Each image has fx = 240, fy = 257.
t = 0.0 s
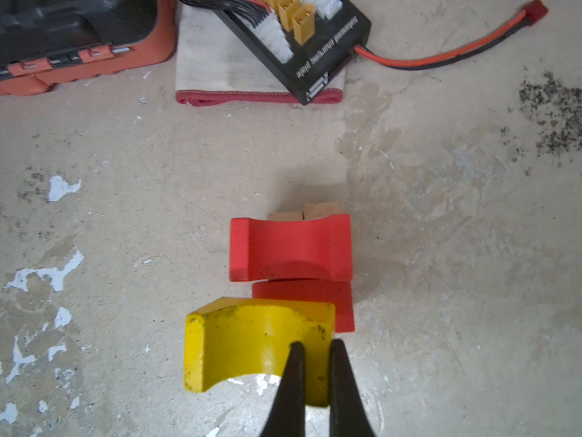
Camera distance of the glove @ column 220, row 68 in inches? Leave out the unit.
7.7
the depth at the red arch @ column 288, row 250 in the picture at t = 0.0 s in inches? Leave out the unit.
5.2
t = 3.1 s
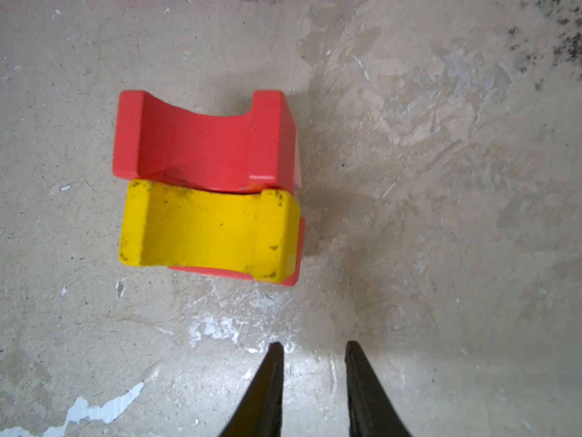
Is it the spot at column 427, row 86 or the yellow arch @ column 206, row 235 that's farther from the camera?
spot at column 427, row 86
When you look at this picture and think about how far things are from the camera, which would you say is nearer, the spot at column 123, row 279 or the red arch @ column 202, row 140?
red arch @ column 202, row 140
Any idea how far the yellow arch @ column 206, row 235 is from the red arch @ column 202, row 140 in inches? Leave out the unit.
1.4
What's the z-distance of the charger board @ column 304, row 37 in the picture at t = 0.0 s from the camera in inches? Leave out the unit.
6.7
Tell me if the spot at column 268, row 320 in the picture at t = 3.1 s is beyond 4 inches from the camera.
yes
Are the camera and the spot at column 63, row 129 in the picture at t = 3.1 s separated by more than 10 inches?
no
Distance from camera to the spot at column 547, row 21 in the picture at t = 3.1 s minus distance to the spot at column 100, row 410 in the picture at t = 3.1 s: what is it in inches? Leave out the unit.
-1.4
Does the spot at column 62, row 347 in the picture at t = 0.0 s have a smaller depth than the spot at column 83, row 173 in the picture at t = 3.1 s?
no
